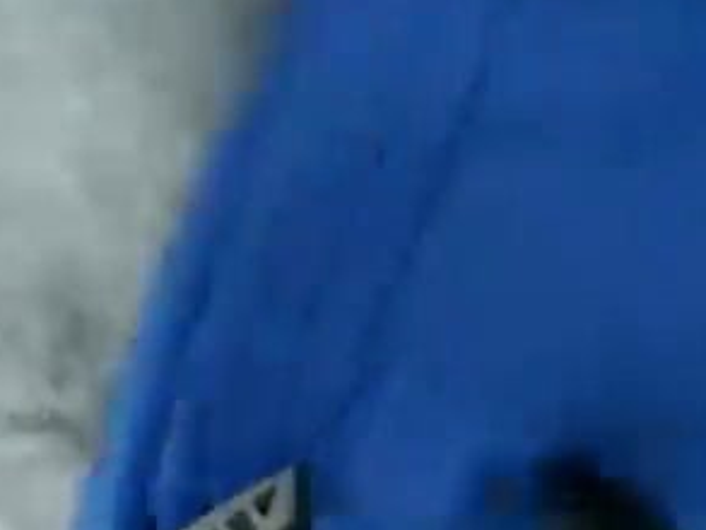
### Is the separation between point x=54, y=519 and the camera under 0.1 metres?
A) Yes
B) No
B

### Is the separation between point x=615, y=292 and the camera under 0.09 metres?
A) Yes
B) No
B

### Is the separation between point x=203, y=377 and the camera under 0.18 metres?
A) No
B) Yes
B

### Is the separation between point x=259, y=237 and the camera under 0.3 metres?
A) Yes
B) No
A

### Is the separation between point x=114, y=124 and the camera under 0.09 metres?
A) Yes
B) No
B

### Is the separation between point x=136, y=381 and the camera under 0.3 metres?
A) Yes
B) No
A

